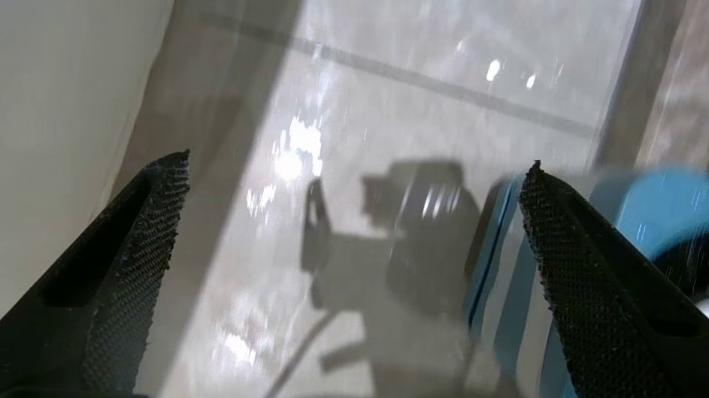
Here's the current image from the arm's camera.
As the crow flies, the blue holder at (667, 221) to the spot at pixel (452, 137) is 18 centimeters.
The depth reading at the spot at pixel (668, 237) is 16 centimeters.
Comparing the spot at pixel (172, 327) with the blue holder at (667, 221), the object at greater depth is the spot at pixel (172, 327).
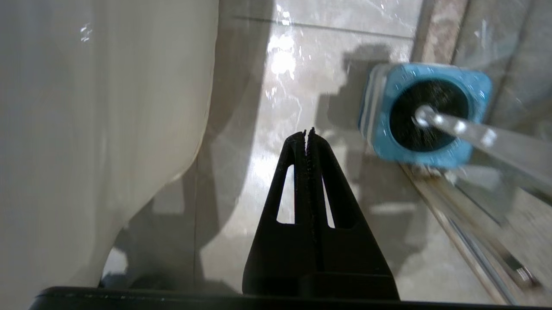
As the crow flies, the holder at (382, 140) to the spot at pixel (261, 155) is 25 centimeters.
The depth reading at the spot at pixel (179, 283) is 63 centimeters.
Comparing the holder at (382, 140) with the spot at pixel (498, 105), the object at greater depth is the spot at pixel (498, 105).
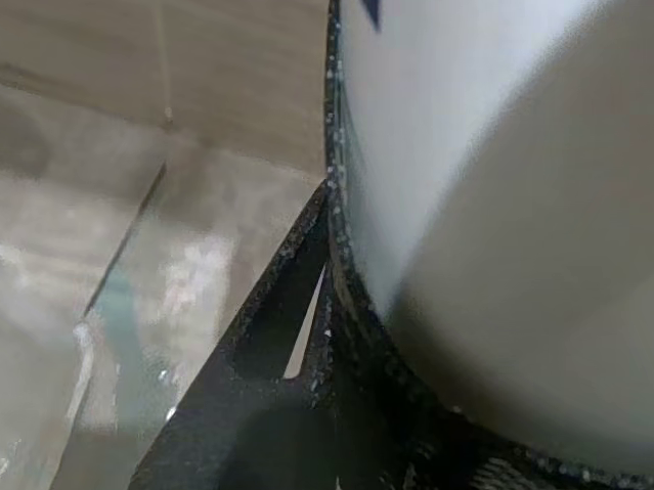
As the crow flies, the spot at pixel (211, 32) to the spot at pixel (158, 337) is 17 centimeters.
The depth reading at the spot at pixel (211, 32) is 37 centimeters.
